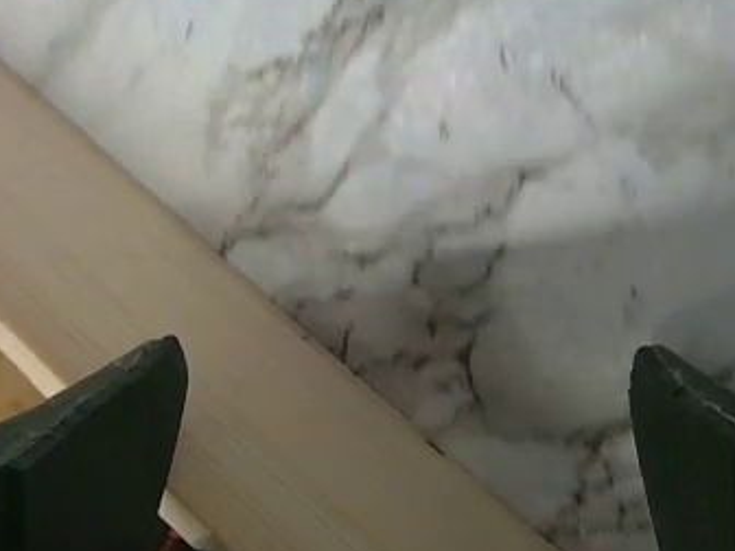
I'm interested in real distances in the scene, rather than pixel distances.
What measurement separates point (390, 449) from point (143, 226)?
0.246 ft

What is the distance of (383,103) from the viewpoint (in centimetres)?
16.4

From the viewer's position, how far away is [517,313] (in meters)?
0.161

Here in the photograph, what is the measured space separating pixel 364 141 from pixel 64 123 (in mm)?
86

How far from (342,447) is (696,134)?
0.088 metres

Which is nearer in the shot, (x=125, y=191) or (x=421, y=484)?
(x=421, y=484)

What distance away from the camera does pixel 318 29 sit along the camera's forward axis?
0.552 feet

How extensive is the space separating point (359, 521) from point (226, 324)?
0.052 meters

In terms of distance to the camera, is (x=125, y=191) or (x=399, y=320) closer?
(x=399, y=320)

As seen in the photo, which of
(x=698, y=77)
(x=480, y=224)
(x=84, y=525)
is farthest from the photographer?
(x=480, y=224)

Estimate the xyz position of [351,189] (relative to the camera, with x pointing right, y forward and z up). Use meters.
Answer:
(-0.003, 0.175, 0.018)

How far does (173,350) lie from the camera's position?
145mm

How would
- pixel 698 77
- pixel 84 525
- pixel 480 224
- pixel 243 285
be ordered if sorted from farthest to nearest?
pixel 243 285
pixel 480 224
pixel 698 77
pixel 84 525

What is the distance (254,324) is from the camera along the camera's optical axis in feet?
0.612

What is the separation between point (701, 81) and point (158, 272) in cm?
11.6

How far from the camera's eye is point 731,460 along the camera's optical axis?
9.5 cm

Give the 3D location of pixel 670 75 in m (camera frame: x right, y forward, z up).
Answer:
(0.048, 0.132, 0.032)

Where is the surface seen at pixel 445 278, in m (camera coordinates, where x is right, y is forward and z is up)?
(0.015, 0.168, -0.001)

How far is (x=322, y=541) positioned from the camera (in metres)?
0.149

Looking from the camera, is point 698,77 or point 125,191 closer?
point 698,77

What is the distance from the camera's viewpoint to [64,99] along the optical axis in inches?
8.56

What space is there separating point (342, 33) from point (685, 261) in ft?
0.254

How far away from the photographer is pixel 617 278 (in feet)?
0.482
